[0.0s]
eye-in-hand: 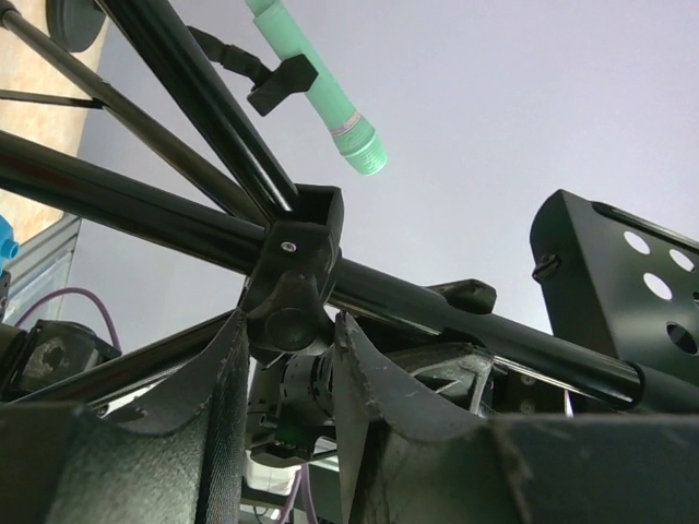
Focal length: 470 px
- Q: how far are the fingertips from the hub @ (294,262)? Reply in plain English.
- The fingertips are 1.9 centimetres from the hub @ (294,262).
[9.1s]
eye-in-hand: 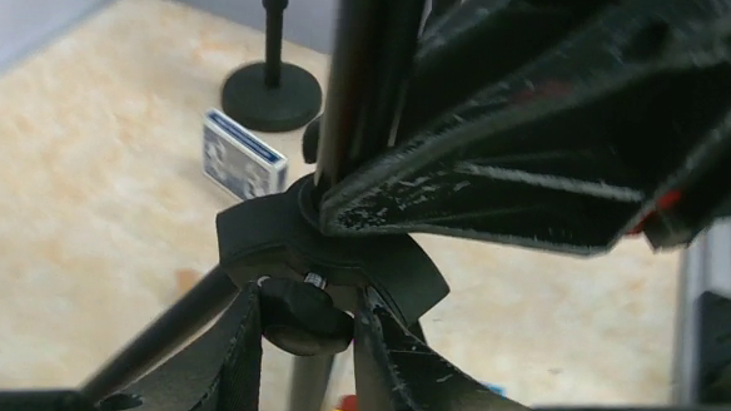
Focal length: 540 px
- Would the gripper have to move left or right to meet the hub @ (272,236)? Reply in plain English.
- My answer: left.
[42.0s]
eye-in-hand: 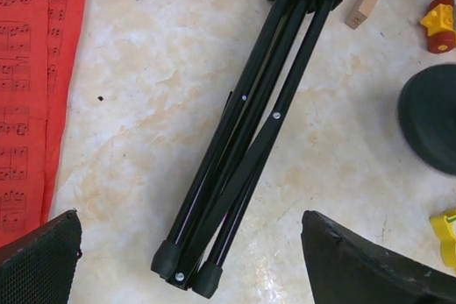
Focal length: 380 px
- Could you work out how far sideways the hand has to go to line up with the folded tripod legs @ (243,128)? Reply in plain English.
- I'd say 4.3 centimetres to the right.
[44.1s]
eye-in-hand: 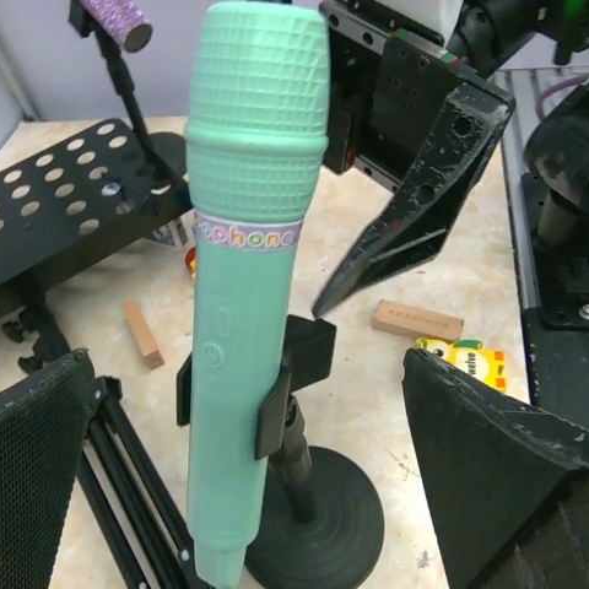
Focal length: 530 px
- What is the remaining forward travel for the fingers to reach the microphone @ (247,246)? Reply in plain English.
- Approximately 3.7 centimetres.
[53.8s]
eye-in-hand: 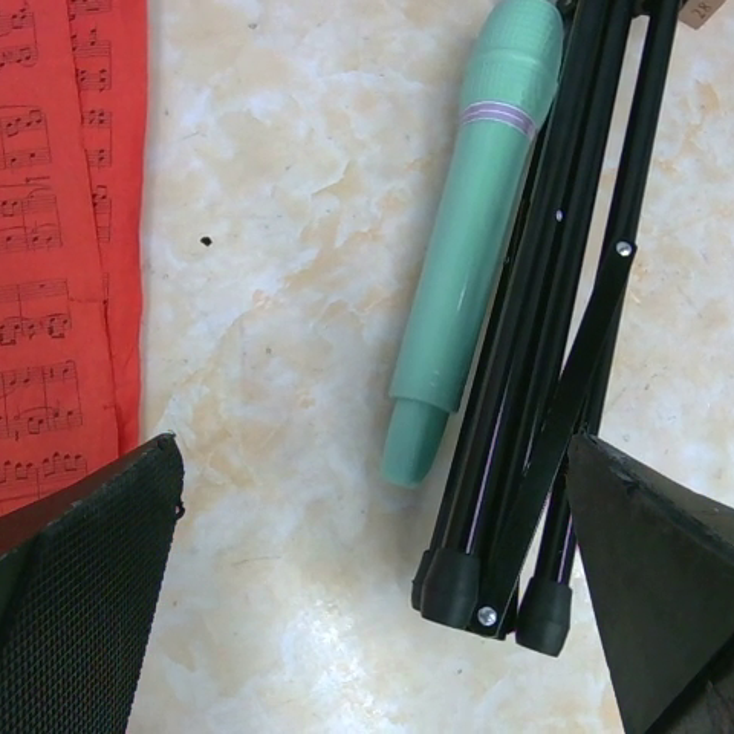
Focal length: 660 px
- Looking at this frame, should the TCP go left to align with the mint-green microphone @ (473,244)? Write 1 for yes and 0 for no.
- 0
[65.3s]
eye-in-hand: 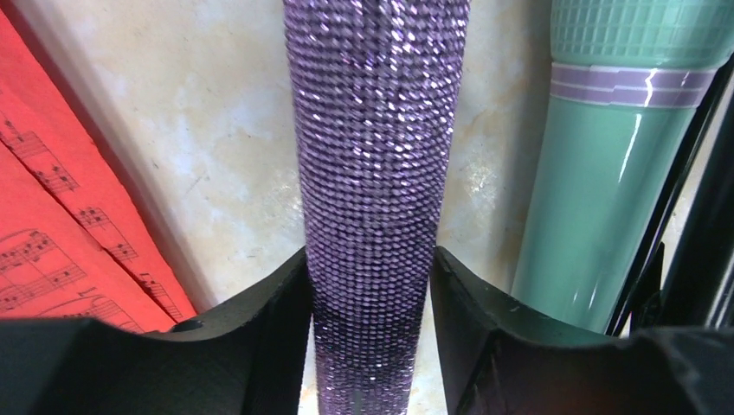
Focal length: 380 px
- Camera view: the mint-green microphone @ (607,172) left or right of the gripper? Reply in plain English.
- Easy: right.
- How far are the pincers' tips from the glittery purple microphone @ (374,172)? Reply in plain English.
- It's 6.1 centimetres.
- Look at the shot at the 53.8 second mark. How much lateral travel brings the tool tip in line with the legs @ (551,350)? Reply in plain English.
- It comes to 6.7 centimetres to the right.
